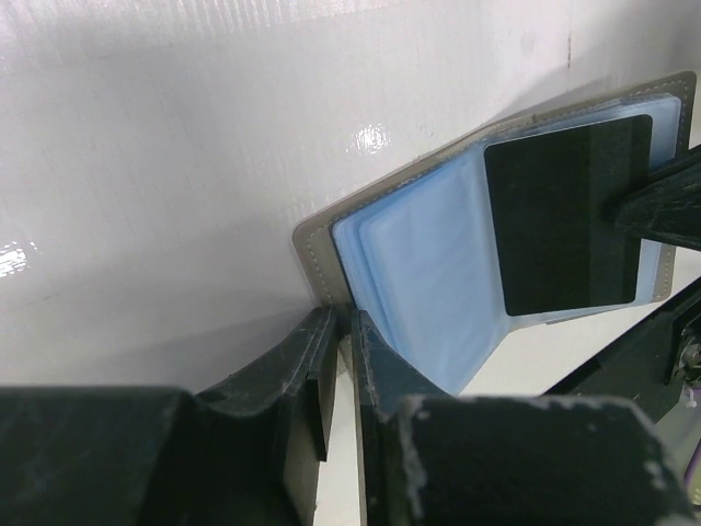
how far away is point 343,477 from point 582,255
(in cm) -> roughly 13.8 centimetres
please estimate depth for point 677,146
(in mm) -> roughly 149 millimetres
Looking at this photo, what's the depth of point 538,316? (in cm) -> roughly 19.7 centimetres
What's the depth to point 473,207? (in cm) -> roughly 16.1 centimetres
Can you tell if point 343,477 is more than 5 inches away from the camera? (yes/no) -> yes
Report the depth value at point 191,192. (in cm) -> roughly 11.2 centimetres
